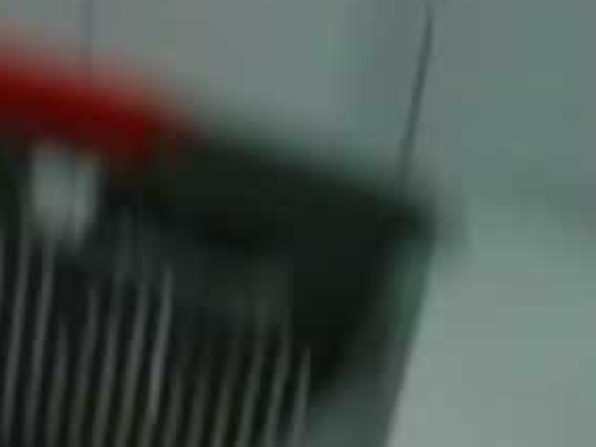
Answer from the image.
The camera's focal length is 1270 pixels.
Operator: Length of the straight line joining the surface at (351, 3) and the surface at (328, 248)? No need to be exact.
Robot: 44 centimeters or so.
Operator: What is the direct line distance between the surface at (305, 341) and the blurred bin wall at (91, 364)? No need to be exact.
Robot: Around 9 centimeters, point to point.
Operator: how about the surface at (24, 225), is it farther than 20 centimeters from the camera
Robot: yes
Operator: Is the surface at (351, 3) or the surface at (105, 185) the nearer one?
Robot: The surface at (105, 185) is in front.
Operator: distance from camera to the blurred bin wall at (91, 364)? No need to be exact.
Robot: That's 49 centimeters.
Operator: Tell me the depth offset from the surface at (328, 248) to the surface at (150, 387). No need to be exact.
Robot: The surface at (150, 387) is farther by 6 centimeters.
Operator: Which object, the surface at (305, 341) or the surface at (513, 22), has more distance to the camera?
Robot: I'd go with the surface at (513, 22).
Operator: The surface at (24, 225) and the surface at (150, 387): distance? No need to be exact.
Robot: Approximately 7 centimeters.
